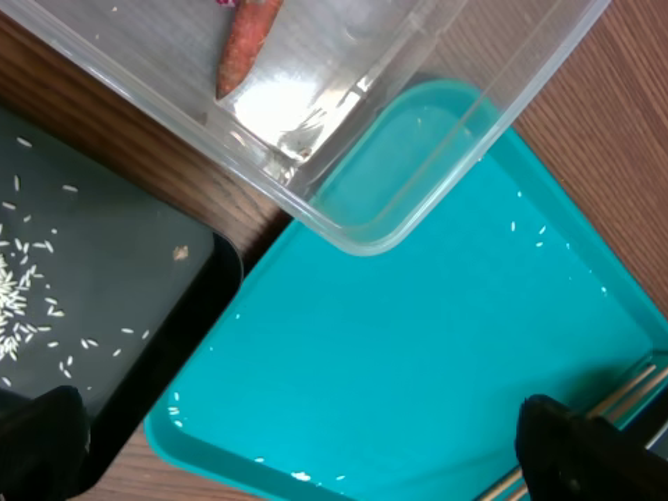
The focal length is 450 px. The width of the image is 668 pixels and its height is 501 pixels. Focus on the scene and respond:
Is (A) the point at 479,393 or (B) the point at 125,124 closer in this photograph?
(B) the point at 125,124

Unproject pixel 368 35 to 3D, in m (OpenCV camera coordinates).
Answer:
(0.018, -0.114, 0.242)

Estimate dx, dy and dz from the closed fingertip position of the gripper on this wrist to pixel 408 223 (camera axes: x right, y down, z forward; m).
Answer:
(0.035, -0.044, 0.078)

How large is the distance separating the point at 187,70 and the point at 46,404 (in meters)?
0.181

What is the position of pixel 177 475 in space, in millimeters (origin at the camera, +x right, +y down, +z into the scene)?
(-112, 161, 314)

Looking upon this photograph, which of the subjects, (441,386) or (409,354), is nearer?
(409,354)

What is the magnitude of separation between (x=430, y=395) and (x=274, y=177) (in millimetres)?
226

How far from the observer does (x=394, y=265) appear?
0.306 metres

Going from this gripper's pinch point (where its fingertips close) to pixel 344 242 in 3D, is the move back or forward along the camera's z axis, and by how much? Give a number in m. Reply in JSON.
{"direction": "forward", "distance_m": 0.074}

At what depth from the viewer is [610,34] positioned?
11.75 inches

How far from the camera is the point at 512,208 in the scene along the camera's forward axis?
32.2cm

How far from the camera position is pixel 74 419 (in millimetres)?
88

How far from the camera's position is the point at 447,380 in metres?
0.368

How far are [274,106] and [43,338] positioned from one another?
0.183 metres

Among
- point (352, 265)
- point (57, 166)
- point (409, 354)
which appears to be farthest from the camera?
point (409, 354)

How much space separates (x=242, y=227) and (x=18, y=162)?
11.7 cm

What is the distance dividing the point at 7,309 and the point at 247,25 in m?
0.191

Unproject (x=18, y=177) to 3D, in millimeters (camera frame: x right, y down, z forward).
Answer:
(-153, -36, 209)

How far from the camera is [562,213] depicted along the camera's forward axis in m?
0.330

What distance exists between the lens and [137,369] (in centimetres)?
26.7

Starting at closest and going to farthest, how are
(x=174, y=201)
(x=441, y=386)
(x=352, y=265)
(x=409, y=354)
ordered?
(x=174, y=201) → (x=352, y=265) → (x=409, y=354) → (x=441, y=386)

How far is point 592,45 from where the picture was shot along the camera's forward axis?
297mm

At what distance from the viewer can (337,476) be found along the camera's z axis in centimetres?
37.0

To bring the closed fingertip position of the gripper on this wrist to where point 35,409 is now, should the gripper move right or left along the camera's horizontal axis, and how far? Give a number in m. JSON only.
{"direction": "left", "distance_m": 0.045}

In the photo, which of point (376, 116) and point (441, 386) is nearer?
point (376, 116)

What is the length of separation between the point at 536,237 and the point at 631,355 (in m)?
0.195

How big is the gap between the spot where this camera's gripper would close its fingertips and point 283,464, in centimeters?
28.2
